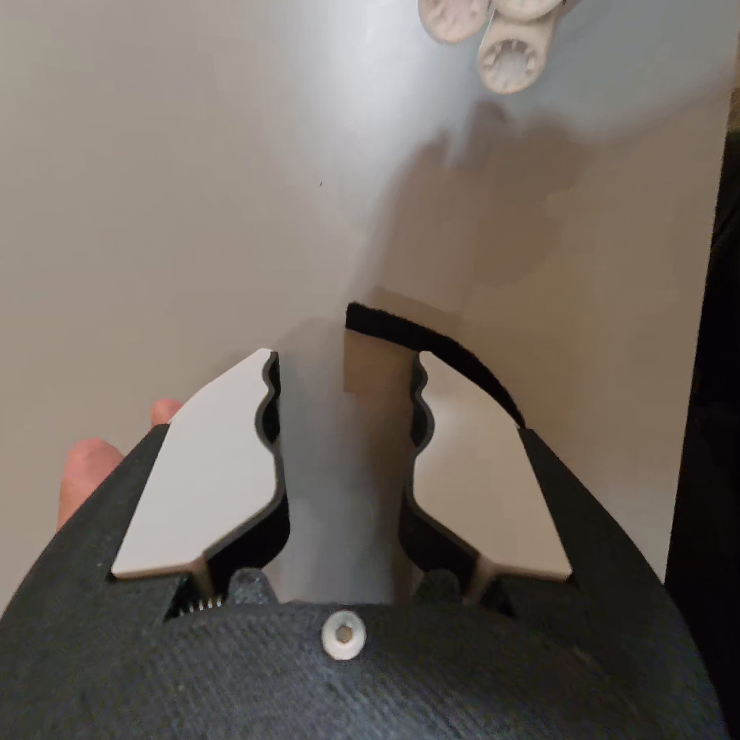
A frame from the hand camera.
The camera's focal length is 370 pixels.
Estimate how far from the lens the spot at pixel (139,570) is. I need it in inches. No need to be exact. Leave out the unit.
2
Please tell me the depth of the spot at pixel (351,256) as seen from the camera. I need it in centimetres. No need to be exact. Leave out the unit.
16
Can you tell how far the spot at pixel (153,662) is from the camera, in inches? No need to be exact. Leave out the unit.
2
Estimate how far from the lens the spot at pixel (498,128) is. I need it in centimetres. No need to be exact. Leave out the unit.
18
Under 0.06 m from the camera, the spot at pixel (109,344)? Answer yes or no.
no
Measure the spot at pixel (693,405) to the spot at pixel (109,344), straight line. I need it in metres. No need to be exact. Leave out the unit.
0.30
